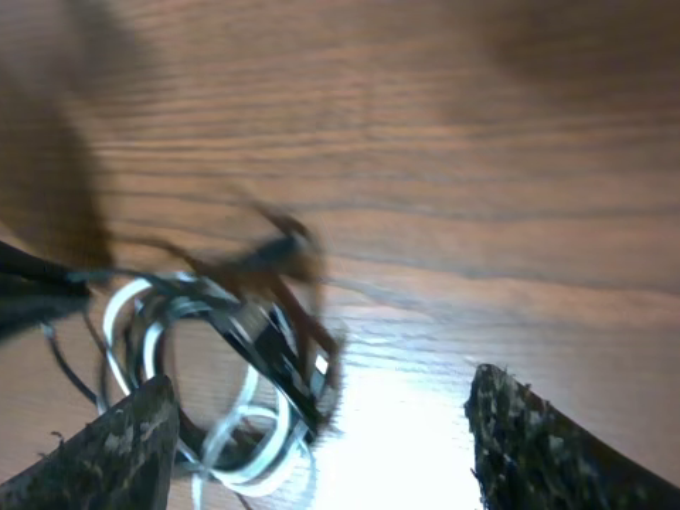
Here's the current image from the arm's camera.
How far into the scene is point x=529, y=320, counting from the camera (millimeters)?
Roughly 206 millimeters
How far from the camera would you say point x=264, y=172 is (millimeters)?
Roughly 234 millimeters
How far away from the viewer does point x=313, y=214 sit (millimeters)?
Roughly 229 millimeters
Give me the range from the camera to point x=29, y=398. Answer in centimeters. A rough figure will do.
Roughly 31 centimeters
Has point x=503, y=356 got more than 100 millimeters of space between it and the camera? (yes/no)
Yes
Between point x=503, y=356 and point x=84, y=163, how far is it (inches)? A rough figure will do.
Roughly 10 inches
